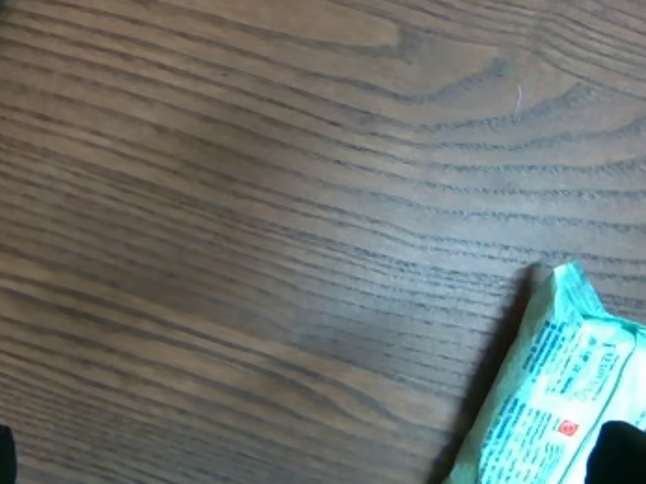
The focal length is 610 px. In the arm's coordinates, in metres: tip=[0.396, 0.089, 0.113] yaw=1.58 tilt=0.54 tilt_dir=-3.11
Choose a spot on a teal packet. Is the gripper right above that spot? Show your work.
Teal packet: pixel (596, 371)
Spot straight below the gripper: (296, 357)
Gap right in the image: about 0.091 m
Gap up in the image: about 0.001 m
Image right, in the arm's axes = (cos(yaw), sin(yaw)) = (cos(1.58), sin(1.58)) = (-0.009, 1.000)
Image up, in the arm's axes = (-sin(yaw), cos(yaw)) = (-1.000, -0.009)
Move = gap right * image right + gap up * image up = 0.091 * (-0.009, 1.000) + 0.001 * (-1.000, -0.009) = (-0.002, 0.091) m
Target = tip + move = (0.396, 0.089) + (-0.002, 0.091) = (0.394, 0.180) m
Length of the move = sqrt((-0.002)^2 + 0.091^2) = 0.091 m
Lined up (within 0.02 m)? 0.091 >= 0.02, so no
